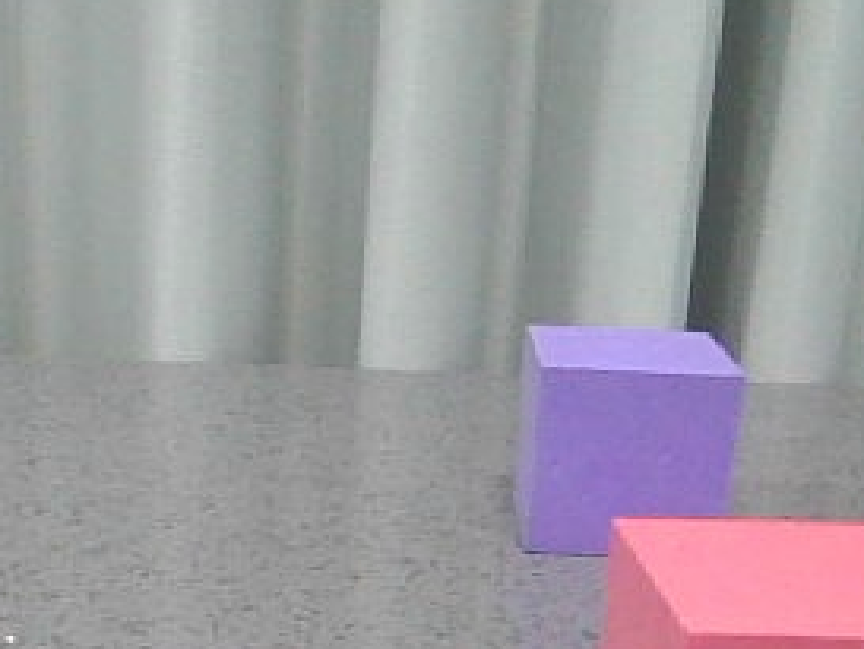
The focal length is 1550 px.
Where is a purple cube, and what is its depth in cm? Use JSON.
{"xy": [631, 409], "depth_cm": 46.2}
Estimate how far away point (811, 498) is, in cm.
54.0
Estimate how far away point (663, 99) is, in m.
0.67
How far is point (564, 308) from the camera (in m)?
0.71
